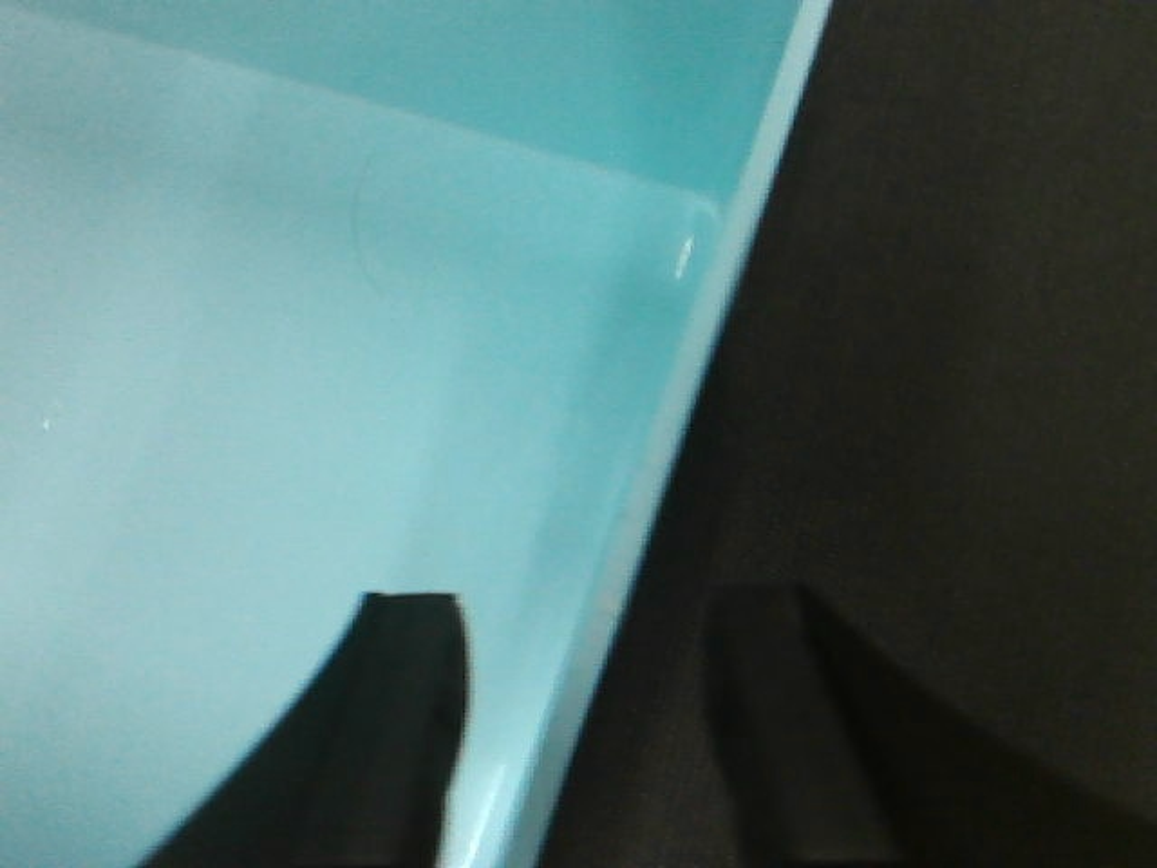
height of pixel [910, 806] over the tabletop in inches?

Its height is 6.1 inches.

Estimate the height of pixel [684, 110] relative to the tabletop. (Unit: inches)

It's 1.5 inches up.

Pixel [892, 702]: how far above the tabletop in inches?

Its height is 5.5 inches.

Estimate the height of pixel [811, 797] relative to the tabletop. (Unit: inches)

Its height is 5.9 inches.

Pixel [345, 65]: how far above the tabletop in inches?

Its height is 0.9 inches.

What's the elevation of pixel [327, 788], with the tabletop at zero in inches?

It's 6.0 inches up.

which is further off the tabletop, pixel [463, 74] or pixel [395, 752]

Pixel [395, 752] is higher.

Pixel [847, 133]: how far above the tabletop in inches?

It's 0.0 inches up.

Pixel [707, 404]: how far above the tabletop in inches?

Its height is 0.0 inches.

